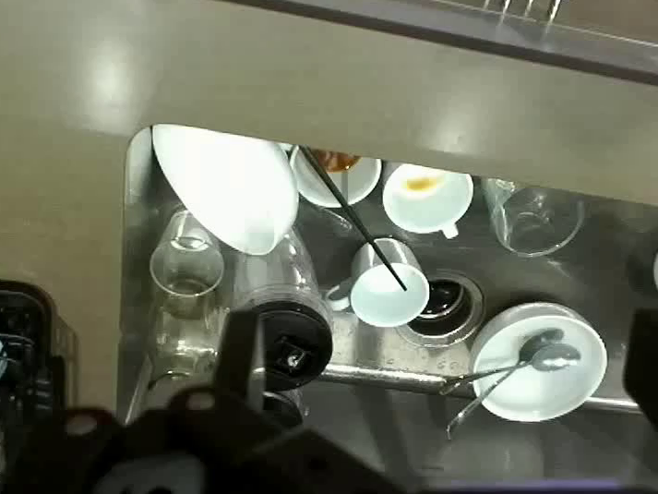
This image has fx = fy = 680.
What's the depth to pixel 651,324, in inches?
Approx. 5.9 in.
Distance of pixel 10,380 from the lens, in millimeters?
Approx. 604 mm.
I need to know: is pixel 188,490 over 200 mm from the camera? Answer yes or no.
No.
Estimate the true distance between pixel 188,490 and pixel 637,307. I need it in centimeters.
Approx. 86.9 cm.
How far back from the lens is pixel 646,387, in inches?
Approx. 6.0 in.
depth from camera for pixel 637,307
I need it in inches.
Approx. 34.4 in.
